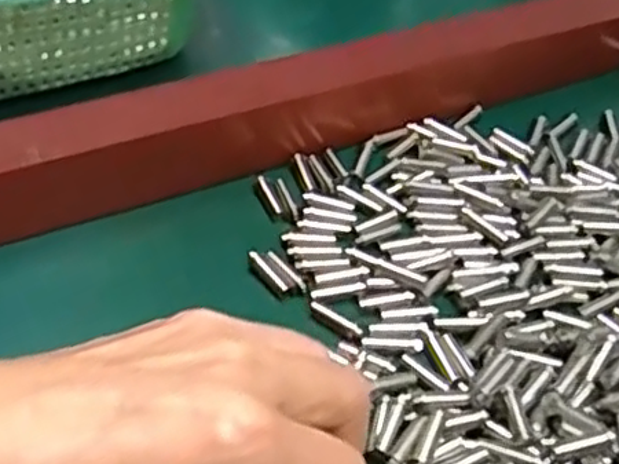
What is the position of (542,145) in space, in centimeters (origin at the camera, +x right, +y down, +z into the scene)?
(10.5, -3.9, 37.5)

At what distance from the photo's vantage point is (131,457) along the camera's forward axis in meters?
0.191

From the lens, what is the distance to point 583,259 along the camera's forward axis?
0.329m

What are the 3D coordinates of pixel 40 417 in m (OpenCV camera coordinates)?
(-0.063, 0.044, 0.194)

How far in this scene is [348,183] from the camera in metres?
0.344

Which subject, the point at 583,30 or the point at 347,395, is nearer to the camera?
the point at 347,395

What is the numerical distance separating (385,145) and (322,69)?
48mm

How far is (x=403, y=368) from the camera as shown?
11.34 inches

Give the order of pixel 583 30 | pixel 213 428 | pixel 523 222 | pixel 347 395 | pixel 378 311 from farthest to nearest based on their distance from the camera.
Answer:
pixel 583 30 → pixel 523 222 → pixel 378 311 → pixel 347 395 → pixel 213 428

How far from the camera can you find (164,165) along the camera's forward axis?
0.319 meters

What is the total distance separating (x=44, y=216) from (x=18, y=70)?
0.237 ft

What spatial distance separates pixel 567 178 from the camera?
1.181 ft

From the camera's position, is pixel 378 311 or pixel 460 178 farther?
pixel 460 178

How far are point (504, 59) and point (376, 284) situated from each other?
0.135 metres

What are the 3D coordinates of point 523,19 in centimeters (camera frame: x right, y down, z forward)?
(9.7, -9.7, 37.7)

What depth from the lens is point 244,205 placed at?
13.89 inches

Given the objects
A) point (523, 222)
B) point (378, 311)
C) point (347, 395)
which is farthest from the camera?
point (523, 222)

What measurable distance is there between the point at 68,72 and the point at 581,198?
0.225m

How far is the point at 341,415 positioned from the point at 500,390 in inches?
2.67

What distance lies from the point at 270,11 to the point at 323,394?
0.327 m

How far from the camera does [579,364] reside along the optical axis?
28.7 centimetres

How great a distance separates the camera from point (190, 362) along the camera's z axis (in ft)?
0.671

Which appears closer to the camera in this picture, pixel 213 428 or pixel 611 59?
pixel 213 428
